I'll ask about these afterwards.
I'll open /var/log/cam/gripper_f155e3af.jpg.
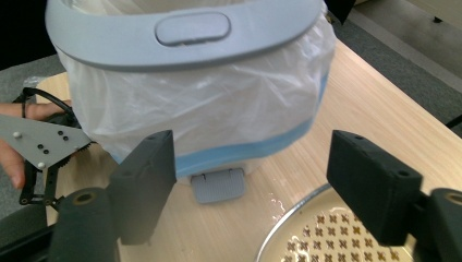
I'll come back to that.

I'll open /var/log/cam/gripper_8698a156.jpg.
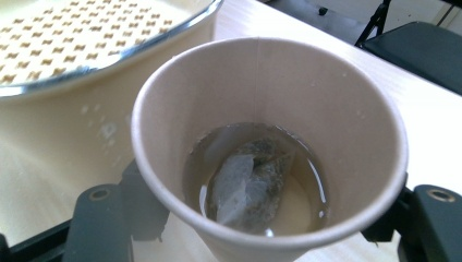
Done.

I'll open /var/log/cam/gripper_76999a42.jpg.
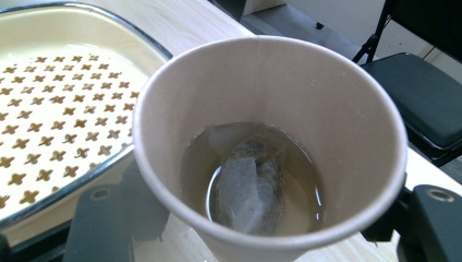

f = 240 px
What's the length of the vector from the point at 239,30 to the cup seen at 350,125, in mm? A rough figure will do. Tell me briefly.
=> 391 mm
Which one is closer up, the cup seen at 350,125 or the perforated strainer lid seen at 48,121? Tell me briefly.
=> The cup, it seems.
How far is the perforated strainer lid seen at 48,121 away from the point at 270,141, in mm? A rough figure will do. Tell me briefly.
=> Somewhere around 127 mm.
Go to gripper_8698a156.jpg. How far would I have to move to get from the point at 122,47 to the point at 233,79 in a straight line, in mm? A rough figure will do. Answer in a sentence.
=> The distance is about 76 mm.
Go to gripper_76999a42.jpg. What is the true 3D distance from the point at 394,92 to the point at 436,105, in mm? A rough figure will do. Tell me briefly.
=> approx 136 mm
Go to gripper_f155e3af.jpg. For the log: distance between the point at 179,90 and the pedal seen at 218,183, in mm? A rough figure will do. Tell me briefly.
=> About 197 mm apart.
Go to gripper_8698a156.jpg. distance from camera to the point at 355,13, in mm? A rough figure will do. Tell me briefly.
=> About 1324 mm from the camera.
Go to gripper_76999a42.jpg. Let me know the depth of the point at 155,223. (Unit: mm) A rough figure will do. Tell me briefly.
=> Maybe 73 mm.
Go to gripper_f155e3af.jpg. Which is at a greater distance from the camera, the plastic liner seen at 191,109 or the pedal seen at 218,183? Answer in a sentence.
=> That's the pedal.
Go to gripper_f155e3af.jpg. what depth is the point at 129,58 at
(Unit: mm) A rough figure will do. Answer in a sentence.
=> Its depth is about 125 mm.
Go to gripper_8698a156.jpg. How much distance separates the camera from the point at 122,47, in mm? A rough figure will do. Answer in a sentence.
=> I'd estimate 137 mm.
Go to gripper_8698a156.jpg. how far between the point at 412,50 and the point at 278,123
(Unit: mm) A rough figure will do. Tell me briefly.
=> Straight line: 905 mm.
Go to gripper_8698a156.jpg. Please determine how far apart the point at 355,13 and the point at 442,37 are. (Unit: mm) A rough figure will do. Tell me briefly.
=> approx 581 mm
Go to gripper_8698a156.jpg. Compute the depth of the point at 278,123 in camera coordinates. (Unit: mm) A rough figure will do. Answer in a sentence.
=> I'd say 134 mm.
